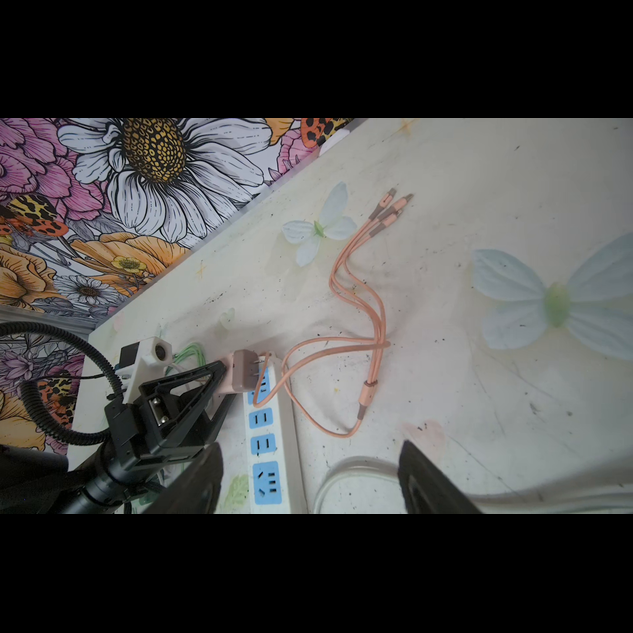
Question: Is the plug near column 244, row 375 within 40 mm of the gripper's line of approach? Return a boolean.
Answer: False

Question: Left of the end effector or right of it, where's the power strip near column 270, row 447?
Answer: Left.

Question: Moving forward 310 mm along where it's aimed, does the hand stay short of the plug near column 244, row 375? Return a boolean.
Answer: False

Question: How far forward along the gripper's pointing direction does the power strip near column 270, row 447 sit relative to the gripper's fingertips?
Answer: 91 mm.

